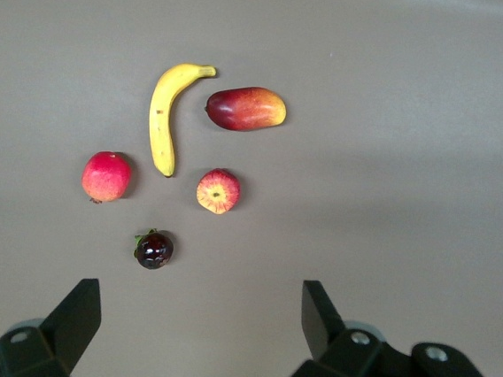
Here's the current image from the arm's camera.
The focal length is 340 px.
vertically in the picture, does the apple at x=217, y=192 go down or up to reach the banana at x=166, y=116?
1. up 2. down

1

If the fingers spread to 20 cm, is the apple at x=217, y=192 too wide for them?
1. Yes 2. No

2

